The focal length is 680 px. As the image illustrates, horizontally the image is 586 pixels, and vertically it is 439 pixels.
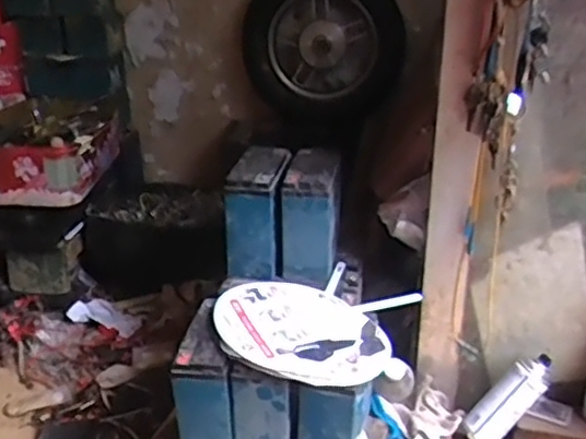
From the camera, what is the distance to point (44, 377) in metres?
1.457

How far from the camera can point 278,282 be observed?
1.118 metres

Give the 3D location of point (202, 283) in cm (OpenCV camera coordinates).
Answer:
(-21.2, 15.1, 161.8)

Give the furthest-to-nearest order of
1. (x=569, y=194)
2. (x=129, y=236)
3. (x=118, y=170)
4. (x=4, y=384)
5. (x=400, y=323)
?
(x=118, y=170), (x=129, y=236), (x=4, y=384), (x=400, y=323), (x=569, y=194)

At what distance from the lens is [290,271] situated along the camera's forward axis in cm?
113.0

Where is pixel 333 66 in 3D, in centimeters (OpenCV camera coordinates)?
(10.8, -40.6, 180.3)

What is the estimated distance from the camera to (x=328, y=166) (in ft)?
3.689

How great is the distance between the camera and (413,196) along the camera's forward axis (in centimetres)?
107.4

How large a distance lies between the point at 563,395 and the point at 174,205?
97.0cm

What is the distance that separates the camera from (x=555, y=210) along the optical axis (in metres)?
1.031

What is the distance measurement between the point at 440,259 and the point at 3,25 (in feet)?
3.998

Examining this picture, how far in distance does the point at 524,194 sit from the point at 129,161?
3.748ft

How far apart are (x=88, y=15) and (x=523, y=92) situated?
1.170 m

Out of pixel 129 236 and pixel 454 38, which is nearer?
pixel 454 38

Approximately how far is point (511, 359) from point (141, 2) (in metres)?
1.298

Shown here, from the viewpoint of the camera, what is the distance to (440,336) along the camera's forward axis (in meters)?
1.114

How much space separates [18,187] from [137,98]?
1.994 feet

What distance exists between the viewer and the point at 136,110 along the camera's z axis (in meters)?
1.923

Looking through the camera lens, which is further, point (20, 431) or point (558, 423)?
point (20, 431)

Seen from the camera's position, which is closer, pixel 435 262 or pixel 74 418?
pixel 435 262

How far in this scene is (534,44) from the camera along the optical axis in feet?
2.961

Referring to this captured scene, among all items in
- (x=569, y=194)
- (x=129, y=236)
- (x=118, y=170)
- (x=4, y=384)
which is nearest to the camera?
(x=569, y=194)

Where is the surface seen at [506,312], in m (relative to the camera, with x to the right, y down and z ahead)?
(0.348, 0.152, 1.103)
